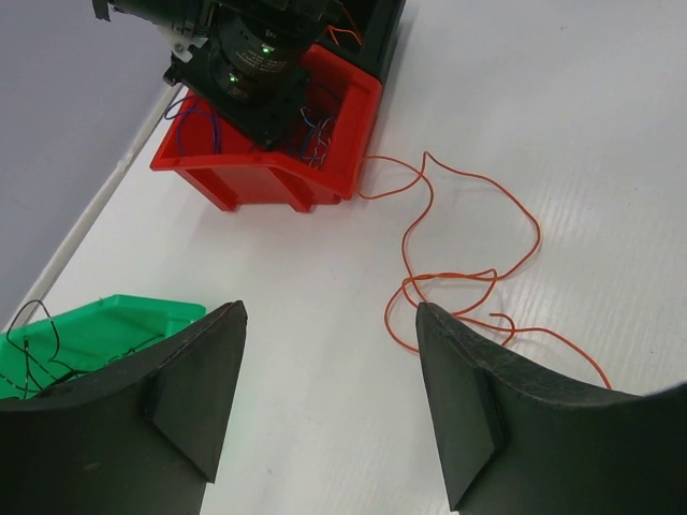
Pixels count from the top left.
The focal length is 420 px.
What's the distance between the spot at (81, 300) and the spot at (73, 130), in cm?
approx 21.8 centimetres
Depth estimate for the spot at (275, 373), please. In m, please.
Somewhere near 0.323 metres.
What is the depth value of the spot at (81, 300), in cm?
It's about 46.1 centimetres away.
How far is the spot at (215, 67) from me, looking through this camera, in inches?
It's 11.4 inches away.
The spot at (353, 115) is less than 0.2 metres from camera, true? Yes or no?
no
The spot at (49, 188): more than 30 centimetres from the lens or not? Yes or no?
yes
